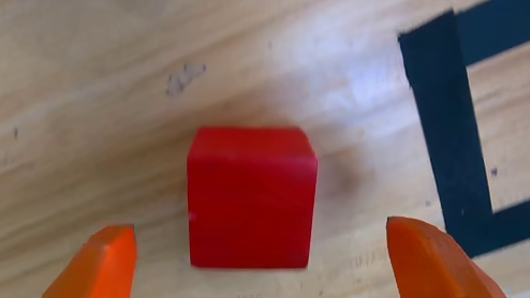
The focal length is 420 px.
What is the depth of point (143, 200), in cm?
17.8
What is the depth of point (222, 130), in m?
0.160
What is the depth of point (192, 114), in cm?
16.2
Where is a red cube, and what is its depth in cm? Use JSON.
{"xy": [250, 196], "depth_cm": 13.1}
